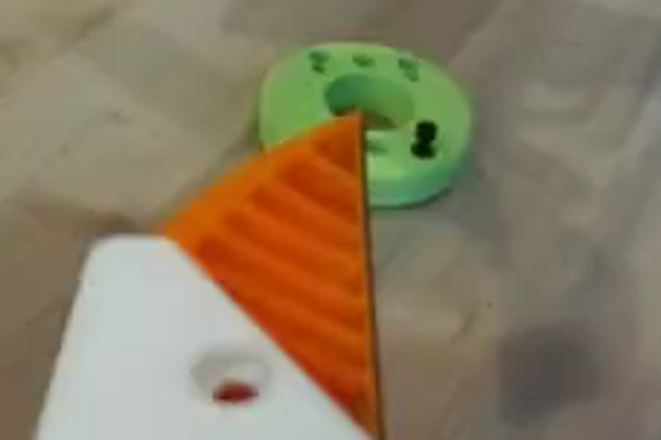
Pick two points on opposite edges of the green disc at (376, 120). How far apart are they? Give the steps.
True size ≈ 9.0 cm
Edges: (276, 66), (461, 166)
Size in pixels = √((461 - 276)² + (166 - 66)²) = 210 px
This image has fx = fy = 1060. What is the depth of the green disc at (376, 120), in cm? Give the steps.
Depth = focal length × true size / size in pixels = 1060 × 9.0 / 210 = 45.4 cm
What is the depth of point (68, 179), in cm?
40.0
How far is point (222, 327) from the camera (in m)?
0.163
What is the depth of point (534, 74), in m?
0.507
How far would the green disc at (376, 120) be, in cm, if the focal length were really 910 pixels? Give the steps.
Depth = focal length × true size / size in pixels = 910 × 9.0 / 210 = 39.0 cm
